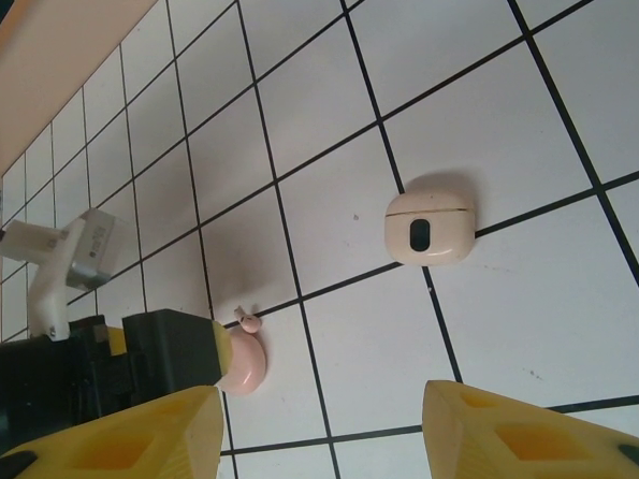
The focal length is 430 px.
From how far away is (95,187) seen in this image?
536 mm

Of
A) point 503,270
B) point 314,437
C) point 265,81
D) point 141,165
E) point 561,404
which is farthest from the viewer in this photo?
point 141,165

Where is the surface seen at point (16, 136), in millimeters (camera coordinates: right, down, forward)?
(-484, -164, 665)

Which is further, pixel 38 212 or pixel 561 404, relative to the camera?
pixel 38 212

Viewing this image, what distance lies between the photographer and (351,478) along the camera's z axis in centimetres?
27.5

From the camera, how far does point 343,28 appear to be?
330mm

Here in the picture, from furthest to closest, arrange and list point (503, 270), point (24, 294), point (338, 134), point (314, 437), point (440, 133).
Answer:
point (24, 294) > point (338, 134) > point (314, 437) > point (440, 133) > point (503, 270)

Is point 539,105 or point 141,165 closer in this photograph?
point 539,105

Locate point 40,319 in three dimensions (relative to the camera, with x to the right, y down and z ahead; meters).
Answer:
(-0.154, 0.044, 0.227)

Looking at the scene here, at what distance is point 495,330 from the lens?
0.776 feet

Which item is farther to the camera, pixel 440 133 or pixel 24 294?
pixel 24 294

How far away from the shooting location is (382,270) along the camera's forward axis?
0.928ft

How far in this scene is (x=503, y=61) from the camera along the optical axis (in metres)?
0.26

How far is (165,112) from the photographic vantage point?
0.46 m

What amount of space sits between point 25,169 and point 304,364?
25.25 inches

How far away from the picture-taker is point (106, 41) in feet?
1.77

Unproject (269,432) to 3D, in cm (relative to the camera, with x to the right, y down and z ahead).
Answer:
(-3.9, 14.8, 32.0)

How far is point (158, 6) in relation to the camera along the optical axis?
19.64 inches

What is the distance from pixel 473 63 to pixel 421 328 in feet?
0.55

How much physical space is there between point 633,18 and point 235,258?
30.3cm

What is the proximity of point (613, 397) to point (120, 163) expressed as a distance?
0.51m

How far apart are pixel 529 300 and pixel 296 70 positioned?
0.25 m

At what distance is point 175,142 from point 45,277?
0.793 feet
